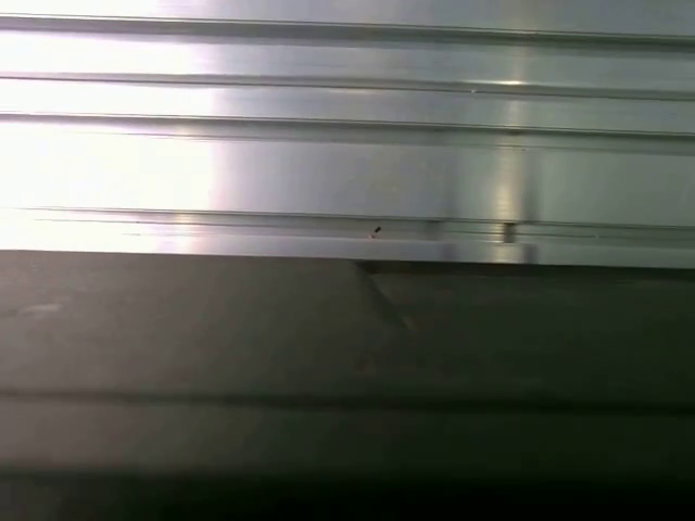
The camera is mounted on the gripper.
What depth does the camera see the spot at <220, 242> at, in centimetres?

19.5 cm

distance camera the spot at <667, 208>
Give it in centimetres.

19.3 cm

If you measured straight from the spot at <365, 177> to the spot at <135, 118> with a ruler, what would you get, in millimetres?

103 mm

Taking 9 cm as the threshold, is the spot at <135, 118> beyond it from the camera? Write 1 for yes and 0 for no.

1

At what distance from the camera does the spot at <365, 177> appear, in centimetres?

19.1 cm

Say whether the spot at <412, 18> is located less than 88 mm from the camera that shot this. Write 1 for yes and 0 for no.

0

